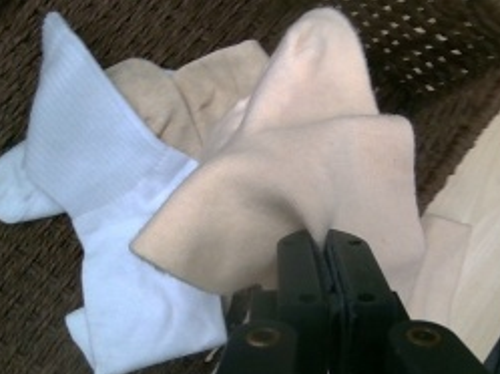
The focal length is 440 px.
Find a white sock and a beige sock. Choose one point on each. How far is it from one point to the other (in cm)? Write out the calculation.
White sock: pixel (101, 163), depth ≈ 24.7 cm
Beige sock: pixel (308, 169), depth ≈ 12.3 cm
Offset across the image ≈ 11.1 cm
Depth offset = 24.7 - 12.3 = 12.4 cm
Total distance = √(offset across the image² + depth offset²) = √(11.1² + 12.4²) = 16.6 cm
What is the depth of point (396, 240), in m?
0.147
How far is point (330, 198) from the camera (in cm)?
12.9
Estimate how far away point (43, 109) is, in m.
0.235
